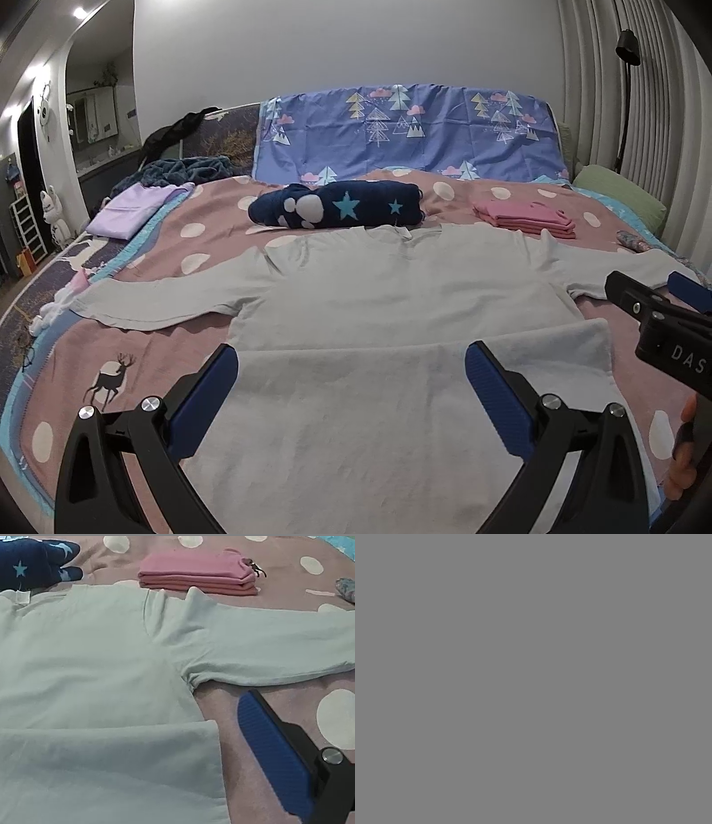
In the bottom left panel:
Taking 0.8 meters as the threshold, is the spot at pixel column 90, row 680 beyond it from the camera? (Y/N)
N
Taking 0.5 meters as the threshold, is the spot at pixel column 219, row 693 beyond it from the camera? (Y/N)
N
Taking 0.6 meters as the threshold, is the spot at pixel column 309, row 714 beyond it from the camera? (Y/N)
N
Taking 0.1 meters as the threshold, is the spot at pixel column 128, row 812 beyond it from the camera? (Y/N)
Y
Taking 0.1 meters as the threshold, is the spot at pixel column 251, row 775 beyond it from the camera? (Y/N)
Y
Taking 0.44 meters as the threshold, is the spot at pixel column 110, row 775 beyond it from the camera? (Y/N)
N
